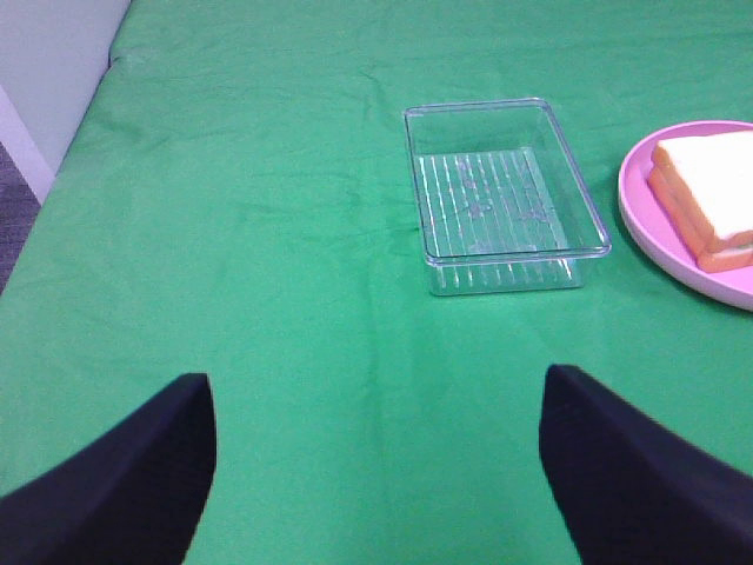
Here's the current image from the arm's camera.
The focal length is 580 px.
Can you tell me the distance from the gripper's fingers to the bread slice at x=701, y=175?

43.6 cm

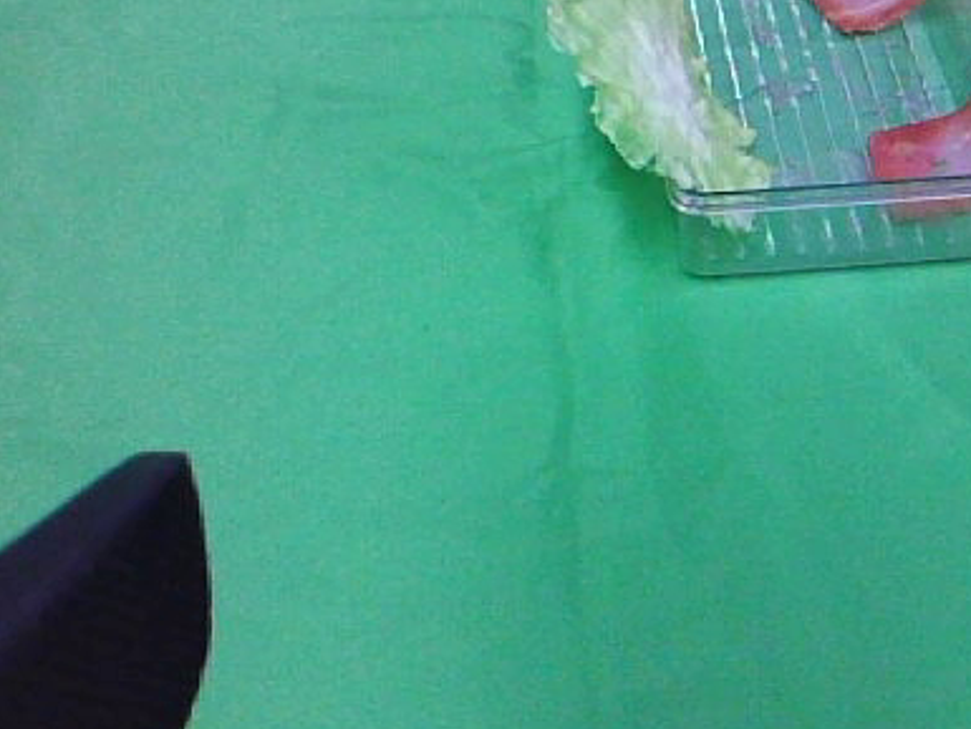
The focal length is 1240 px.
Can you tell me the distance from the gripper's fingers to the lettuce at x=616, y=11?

33.1 cm

